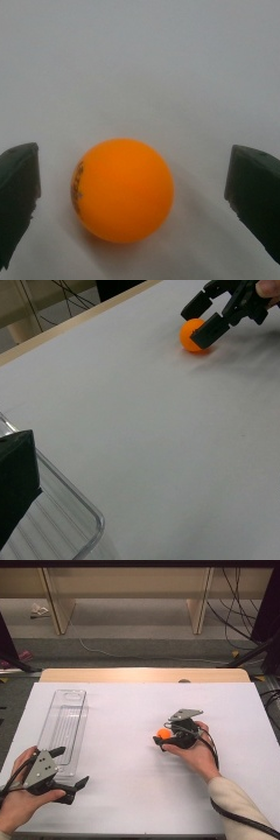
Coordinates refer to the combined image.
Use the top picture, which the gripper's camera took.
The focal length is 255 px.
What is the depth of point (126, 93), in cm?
15.8
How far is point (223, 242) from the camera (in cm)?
11.1
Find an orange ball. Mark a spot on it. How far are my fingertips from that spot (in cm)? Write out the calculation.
Where the fingertips would meet: pixel (129, 154), depth ≈ 11.2 cm
Orange ball: pixel (123, 189), depth ≈ 8.6 cm
Ahead = object depth - fingertip depth = 8.6 - 11.2 = -2.6 cm
Right of the fingertips ≈ -0.4 cm
Down from the fingertips ≈ 1.0 cm
Total distance = √(ahead² + right² + down²) = √((-2.6)² + (-0.4)² + 1.0²) = 2.8 cm
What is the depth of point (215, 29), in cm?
18.9
